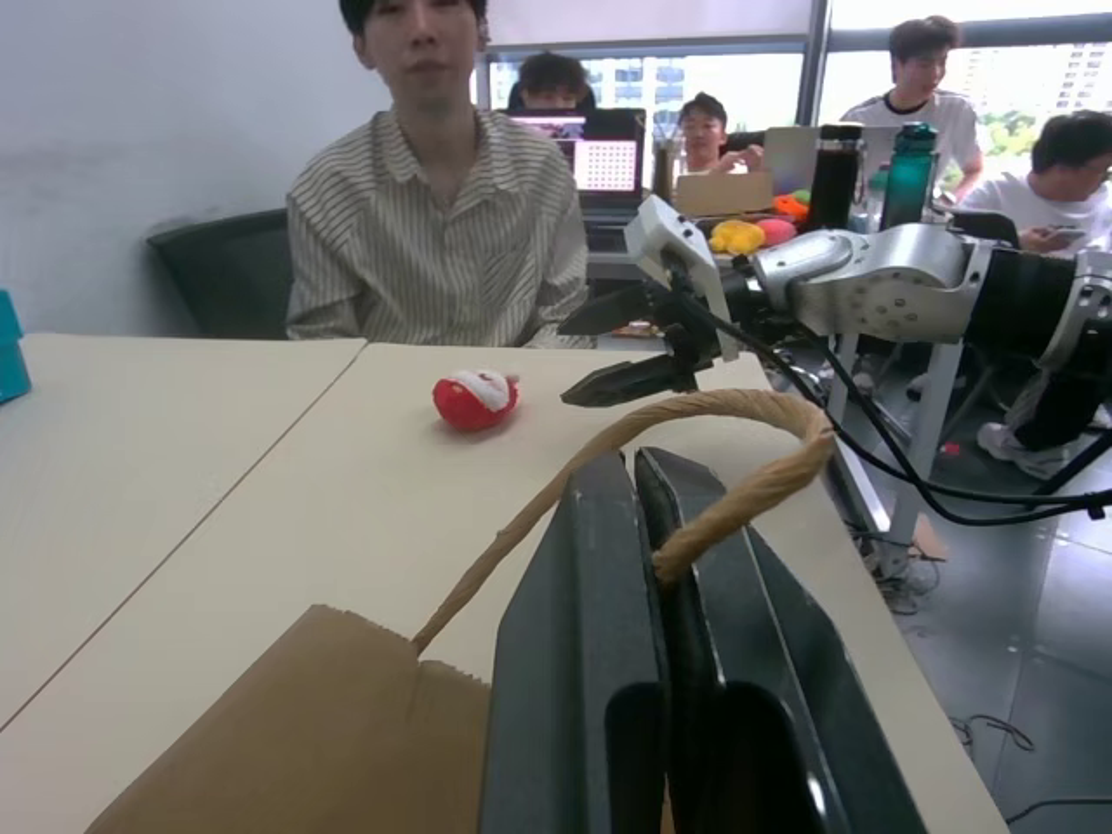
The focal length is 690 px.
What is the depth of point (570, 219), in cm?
92.6
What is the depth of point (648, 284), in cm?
41.8
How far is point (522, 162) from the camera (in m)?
0.903
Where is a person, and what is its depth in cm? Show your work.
Position in the image: (442, 216)
Endpoints: (299, 174), (570, 174)
Size in the image = 570 − 299 = 271 px
Real size ≈ 35.0 cm
Distance from the camera = focal length × real size / size in the image = 690 × 35.0 / 271 = 89.1 cm
